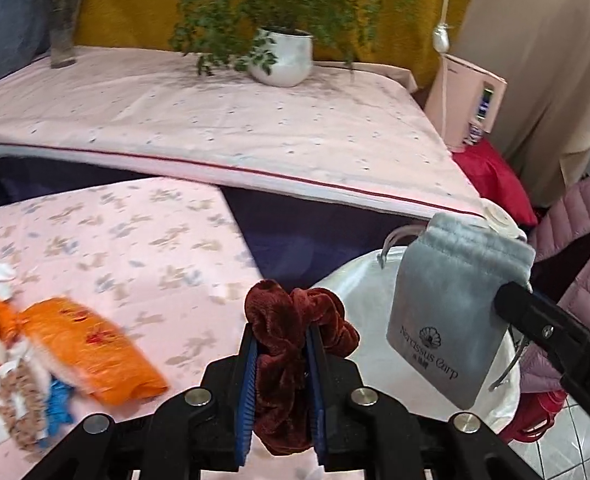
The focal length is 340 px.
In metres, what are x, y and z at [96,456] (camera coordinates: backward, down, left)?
(-0.052, 0.046, 0.042)

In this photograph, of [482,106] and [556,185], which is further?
[556,185]

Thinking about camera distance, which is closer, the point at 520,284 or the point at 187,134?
the point at 520,284

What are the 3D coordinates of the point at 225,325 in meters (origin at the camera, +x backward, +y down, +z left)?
(-0.311, 0.081, 0.066)

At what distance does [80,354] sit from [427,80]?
3.502ft

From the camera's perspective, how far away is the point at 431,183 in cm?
51.9

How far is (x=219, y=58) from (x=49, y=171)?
44.6 centimetres

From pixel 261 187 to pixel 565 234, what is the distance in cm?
78.7

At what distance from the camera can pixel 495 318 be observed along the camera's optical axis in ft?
0.489

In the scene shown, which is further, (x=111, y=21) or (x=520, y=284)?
(x=111, y=21)

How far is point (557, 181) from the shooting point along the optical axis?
857mm

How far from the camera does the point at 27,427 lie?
160 mm

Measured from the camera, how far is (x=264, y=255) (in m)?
0.786

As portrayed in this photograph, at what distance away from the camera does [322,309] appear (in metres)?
0.117

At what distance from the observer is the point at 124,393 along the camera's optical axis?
0.210 meters

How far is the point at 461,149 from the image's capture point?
0.832m

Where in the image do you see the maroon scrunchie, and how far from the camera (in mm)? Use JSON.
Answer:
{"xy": [295, 327], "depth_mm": 112}

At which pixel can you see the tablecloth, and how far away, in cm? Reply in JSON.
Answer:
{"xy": [142, 240], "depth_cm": 37.6}

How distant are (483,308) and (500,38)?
1020 millimetres
